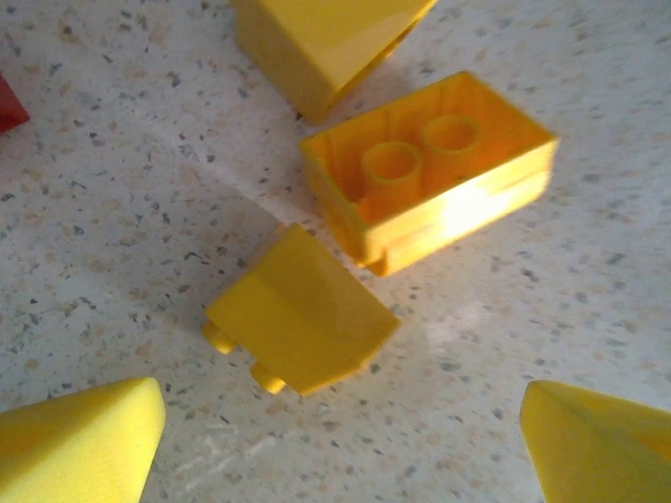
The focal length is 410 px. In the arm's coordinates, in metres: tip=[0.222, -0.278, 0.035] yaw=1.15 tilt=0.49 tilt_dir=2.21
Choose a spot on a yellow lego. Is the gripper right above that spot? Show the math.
Yellow lego: at (411, 175)
Going straight down, the gripper lands at: (320, 368)
Offset right in the picture ≈ 0.013 m
Offset up in the picture ≈ 0.050 m
Picture right, in the arm's axes = (cos(yaw), sin(yaw)) = (cos(1.15), sin(1.15)) = (0.408, 0.913)
Picture up, in the arm's axes = (-sin(yaw), cos(yaw)) = (-0.913, 0.408)
Move = offset right × picture right + offset up × picture up = 0.013 × (0.408, 0.913) + 0.050 × (-0.913, 0.408) = (-0.040, 0.032) m
New position = tip + move = (0.222, -0.278) + (-0.040, 0.032) = (0.182, -0.246) m
Distance to move = √((-0.040)² + 0.032²) = 0.051 m
Lined up (within 0.02 m)? 0.051 ≥ 0.02, so no
